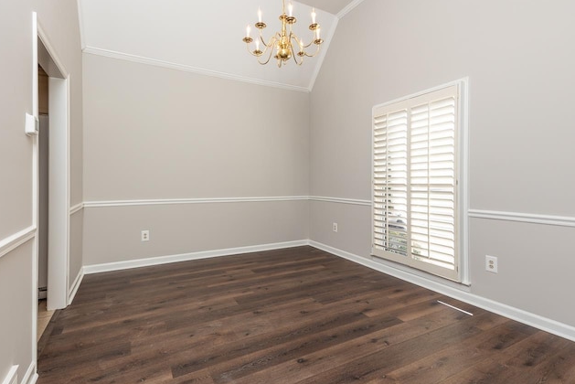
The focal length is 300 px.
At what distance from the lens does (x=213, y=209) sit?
4.22 m

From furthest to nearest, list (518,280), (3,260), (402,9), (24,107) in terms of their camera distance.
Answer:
1. (402,9)
2. (518,280)
3. (24,107)
4. (3,260)

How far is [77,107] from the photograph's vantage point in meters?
3.06

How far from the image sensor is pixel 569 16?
2.02m

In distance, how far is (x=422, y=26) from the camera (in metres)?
3.01

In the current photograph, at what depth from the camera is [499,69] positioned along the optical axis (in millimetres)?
2394

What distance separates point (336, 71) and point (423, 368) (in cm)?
377

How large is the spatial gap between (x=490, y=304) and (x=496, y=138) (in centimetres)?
137

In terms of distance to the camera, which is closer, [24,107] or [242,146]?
[24,107]

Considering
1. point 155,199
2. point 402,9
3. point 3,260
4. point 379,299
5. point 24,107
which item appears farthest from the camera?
point 155,199

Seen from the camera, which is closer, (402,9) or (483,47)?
(483,47)

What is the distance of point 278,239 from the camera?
4.75 metres

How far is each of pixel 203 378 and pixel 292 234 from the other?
3.32 metres

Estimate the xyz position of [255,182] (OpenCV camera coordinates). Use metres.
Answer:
(-0.50, -0.15, 4.56)

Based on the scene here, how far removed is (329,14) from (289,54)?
79.5 inches

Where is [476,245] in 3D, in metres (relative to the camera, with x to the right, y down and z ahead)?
(1.65, 0.47, 2.57)

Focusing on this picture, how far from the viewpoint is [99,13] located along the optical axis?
3.21m

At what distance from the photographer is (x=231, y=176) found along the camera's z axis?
14.3ft

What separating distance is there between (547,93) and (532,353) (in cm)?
177

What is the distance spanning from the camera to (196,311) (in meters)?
2.49

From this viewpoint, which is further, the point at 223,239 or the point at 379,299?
the point at 223,239

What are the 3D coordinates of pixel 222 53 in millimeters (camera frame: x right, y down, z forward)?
(-879, -1870, 3991)

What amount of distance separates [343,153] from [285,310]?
94.9 inches
